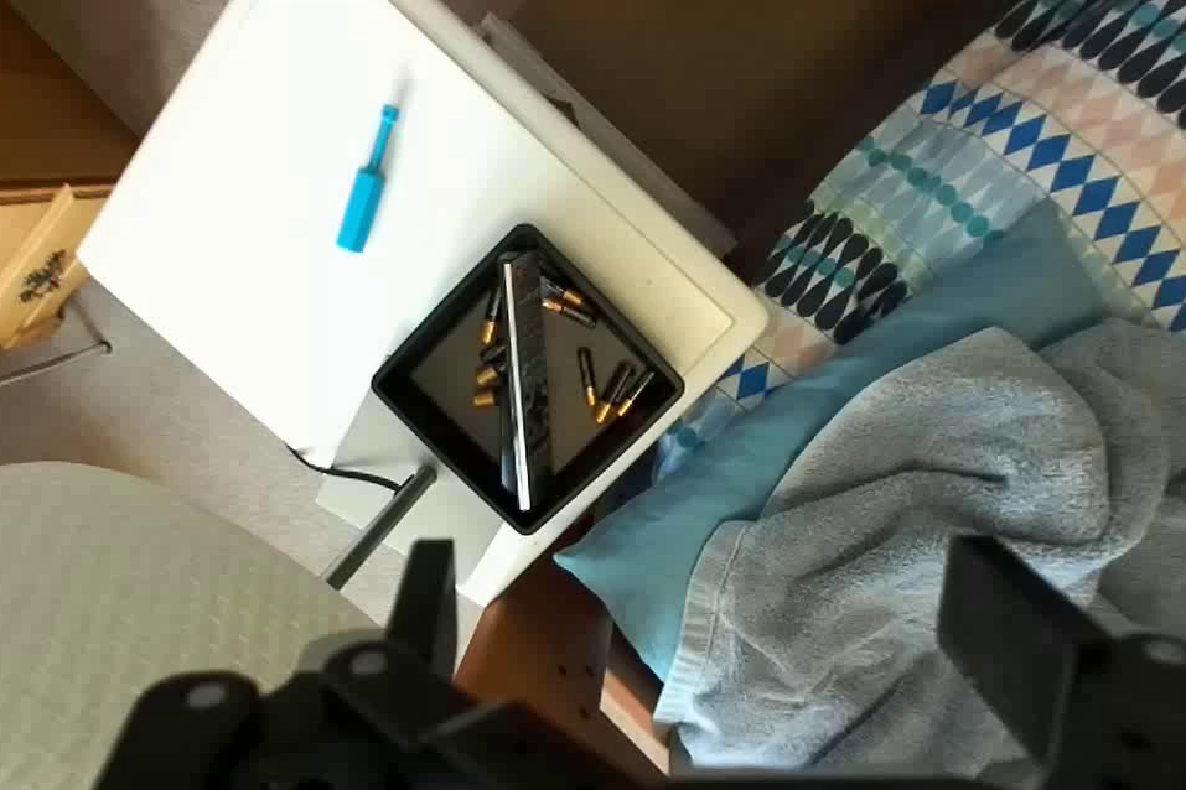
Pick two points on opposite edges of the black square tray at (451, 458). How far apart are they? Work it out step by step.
Real size ≈ 17.6 cm
Edges: (442, 298), (610, 466)
Apparent size = √((610 - 442)² + (466 - 298)²) = 238 px
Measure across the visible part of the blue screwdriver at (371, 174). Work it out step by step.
Real size ≈ 11.2 cm
Edges: (348, 249), (393, 105)
Apparent size = √((393 - 348)² + (249 - 105)²) = 151 px
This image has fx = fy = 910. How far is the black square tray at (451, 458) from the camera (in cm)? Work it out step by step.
Depth = focal length × real size / apparent size = 910 × 17.6 / 238 = 67.3 cm
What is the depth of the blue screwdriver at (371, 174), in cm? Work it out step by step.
Depth = focal length × real size / apparent size = 910 × 11.2 / 151 = 67.5 cm
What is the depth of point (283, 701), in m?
0.115
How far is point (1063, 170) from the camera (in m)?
0.690
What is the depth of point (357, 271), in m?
0.726
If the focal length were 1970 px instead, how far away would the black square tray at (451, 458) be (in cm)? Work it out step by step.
Depth = focal length × real size / apparent size = 1970 × 17.6 / 238 = 145.7 cm
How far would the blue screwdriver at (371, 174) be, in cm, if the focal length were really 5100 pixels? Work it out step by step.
Depth = focal length × real size / apparent size = 5100 × 11.2 / 151 = 378.3 cm
